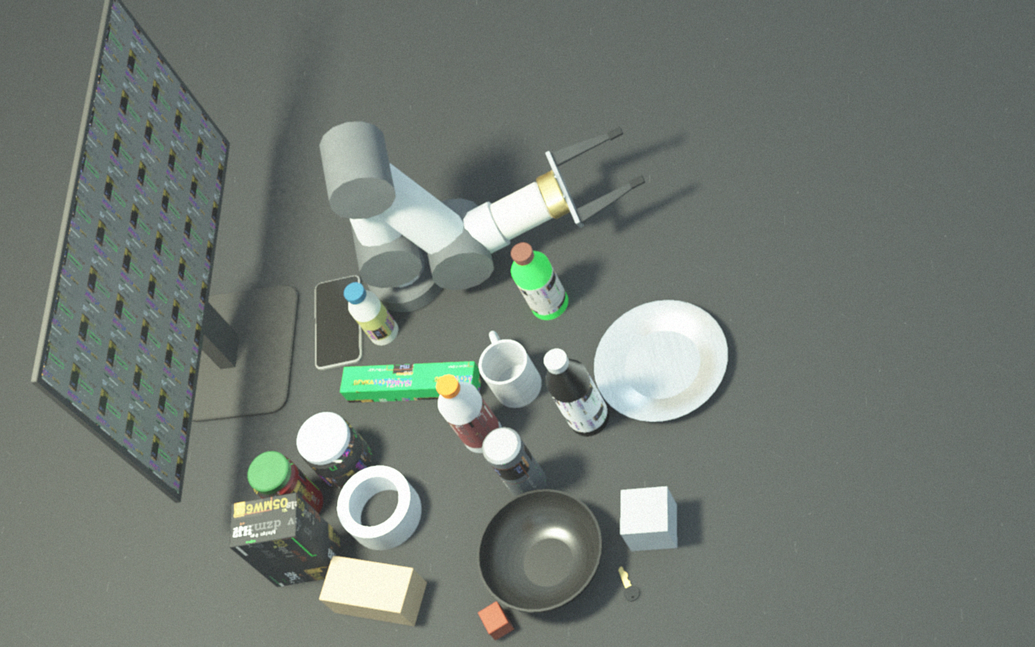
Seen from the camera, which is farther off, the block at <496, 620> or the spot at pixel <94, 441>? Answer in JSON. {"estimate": "spot at pixel <94, 441>"}
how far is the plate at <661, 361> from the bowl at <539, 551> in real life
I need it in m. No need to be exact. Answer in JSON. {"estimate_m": 0.3}
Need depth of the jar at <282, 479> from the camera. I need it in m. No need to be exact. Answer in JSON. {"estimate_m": 2.2}
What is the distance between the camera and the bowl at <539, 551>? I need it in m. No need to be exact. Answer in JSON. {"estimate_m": 2.2}
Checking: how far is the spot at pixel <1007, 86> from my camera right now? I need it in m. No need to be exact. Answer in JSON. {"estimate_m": 2.3}
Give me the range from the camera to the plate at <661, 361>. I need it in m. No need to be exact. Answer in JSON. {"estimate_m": 2.3}
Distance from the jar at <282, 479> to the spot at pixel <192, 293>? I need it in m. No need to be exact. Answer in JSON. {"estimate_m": 0.3}
